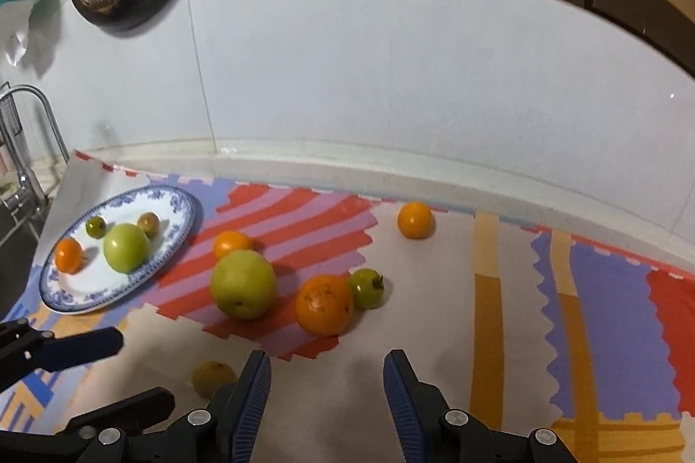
1. If this camera image were flipped horizontally once, which side of the small green fruit located at (368,287) would the small yellowish fruit located at (213,377) be on: left or right?
right
2. Told to pick the object farther right in the photo, which should the robot choose: the small yellowish fruit located at (213,377) or the small green fruit located at (368,287)?
the small green fruit
